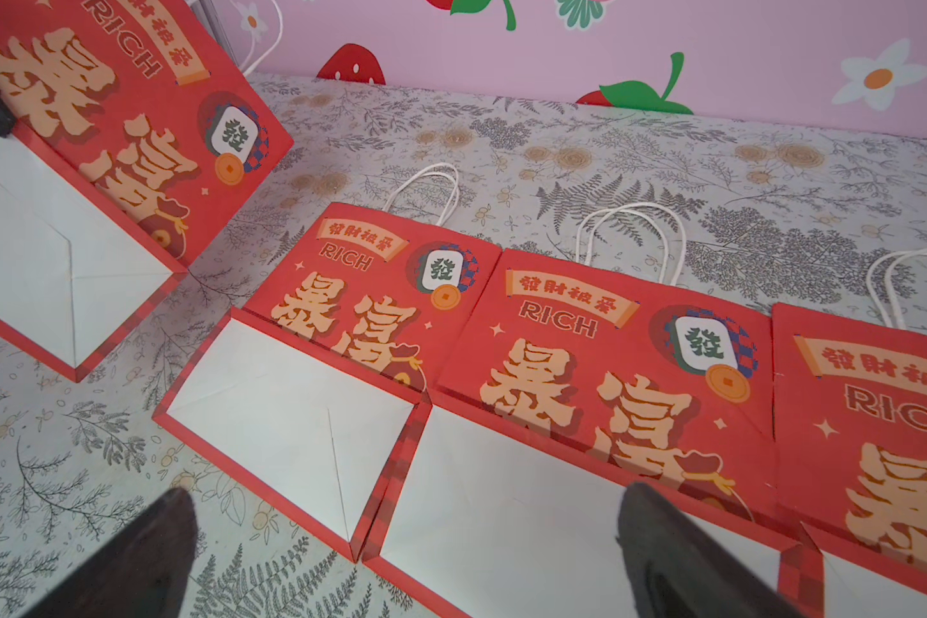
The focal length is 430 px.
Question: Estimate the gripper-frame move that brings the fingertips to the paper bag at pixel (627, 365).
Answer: 160 mm to the right, 111 mm down, 190 mm forward

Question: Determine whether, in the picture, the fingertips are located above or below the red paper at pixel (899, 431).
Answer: below

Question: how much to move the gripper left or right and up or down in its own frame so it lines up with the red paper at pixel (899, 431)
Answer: 301 mm to the right, 113 mm down

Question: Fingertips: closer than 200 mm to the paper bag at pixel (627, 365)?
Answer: nope

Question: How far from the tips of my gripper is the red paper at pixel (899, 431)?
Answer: about 348 mm

